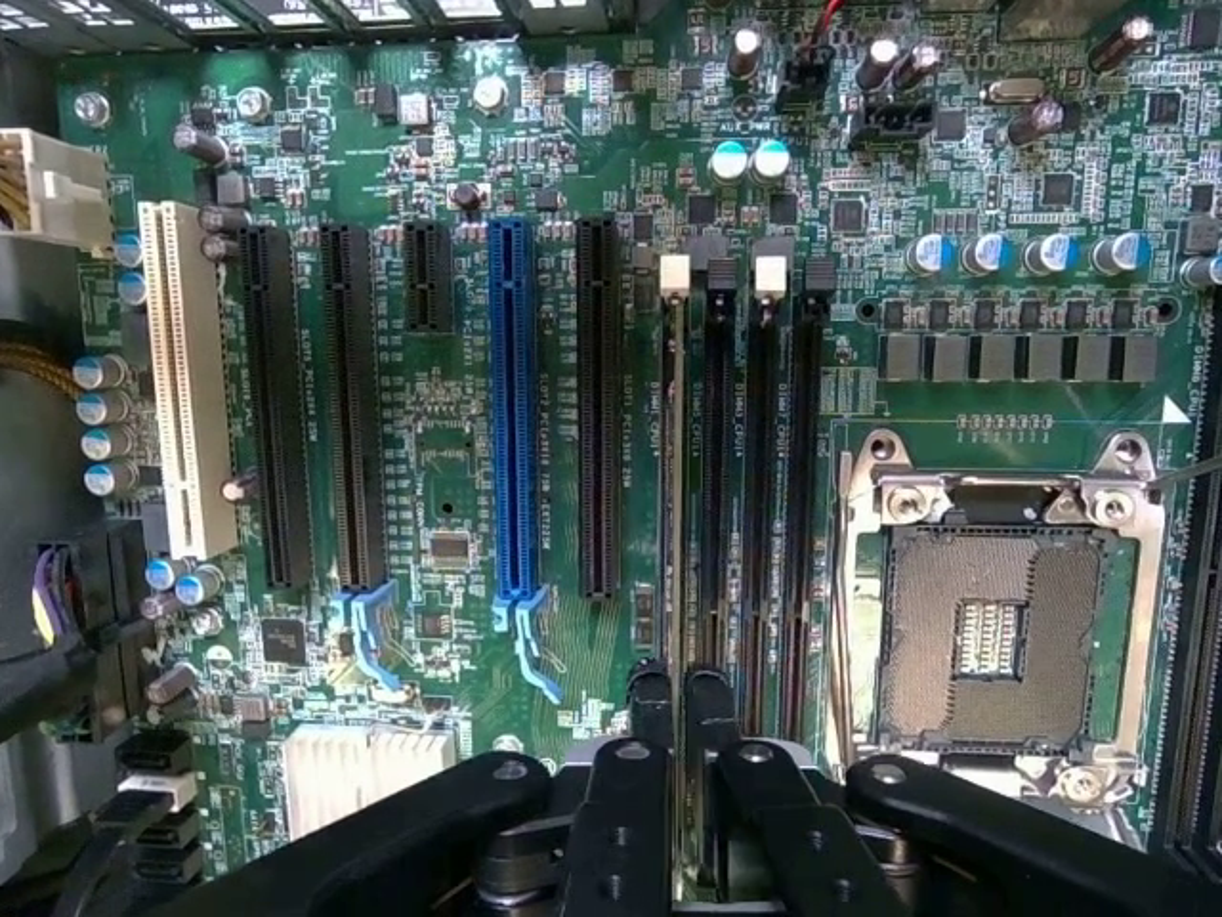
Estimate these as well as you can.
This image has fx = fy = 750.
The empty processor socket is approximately 2in in width.
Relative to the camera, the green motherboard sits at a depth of 8in.
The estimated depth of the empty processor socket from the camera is 7in.
